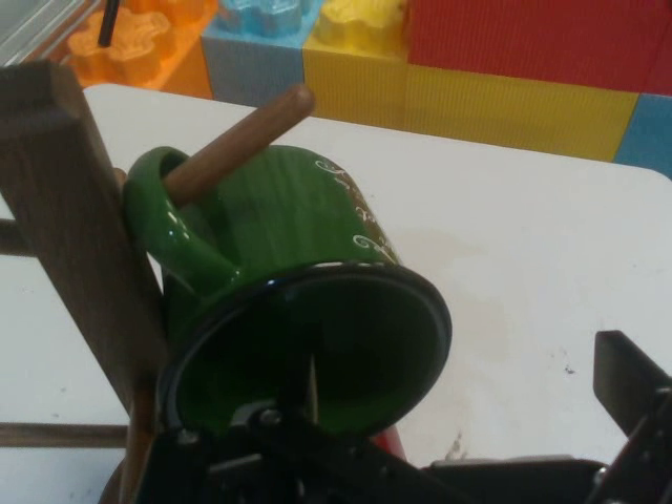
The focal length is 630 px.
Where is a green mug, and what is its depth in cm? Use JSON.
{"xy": [280, 267], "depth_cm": 17.4}
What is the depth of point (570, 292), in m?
0.494
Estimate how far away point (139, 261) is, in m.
0.180
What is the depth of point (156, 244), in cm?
16.6
